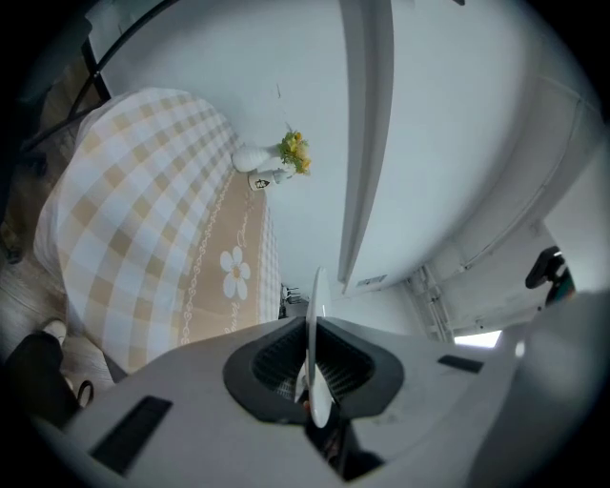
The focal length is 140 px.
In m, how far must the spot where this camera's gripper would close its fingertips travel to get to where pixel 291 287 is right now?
2.387

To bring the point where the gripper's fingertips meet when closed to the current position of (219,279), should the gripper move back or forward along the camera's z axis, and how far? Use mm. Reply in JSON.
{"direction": "forward", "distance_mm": 238}

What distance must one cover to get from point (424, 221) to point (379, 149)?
0.946 meters

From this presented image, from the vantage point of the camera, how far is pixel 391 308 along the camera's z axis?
2614mm

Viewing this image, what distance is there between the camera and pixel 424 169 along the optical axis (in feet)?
2.347

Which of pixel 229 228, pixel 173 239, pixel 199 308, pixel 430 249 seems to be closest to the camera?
pixel 173 239

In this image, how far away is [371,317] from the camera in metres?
2.609

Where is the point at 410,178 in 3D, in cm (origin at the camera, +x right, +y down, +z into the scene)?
(68.0, -43.5, 77.8)

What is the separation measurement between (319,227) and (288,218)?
0.984 feet

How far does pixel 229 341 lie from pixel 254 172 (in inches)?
30.43

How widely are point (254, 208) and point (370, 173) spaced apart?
0.759 meters

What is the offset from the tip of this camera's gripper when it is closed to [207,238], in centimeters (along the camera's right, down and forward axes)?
(-26.2, -6.9, 21.8)

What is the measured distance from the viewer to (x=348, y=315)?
2725 mm

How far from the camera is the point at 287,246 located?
1441 millimetres

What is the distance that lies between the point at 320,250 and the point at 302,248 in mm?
213

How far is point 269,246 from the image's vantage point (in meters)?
0.825

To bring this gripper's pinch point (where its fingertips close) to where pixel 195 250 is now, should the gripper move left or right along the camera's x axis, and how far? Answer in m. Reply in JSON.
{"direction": "left", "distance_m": 0.259}

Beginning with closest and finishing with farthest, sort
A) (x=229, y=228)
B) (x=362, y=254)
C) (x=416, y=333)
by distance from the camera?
(x=229, y=228), (x=362, y=254), (x=416, y=333)

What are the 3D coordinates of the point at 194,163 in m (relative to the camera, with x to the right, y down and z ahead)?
(-0.293, -0.215, 0.295)

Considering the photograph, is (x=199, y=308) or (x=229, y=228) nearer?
(x=199, y=308)

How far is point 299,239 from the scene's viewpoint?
1.383m

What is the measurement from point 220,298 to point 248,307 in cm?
14.9

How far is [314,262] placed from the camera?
178.6 cm

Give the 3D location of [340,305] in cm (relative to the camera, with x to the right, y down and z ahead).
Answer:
(72.3, 127.8, 287.0)

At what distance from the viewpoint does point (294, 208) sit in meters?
1.068

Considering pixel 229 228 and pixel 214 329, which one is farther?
pixel 229 228

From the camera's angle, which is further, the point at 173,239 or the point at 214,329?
the point at 214,329
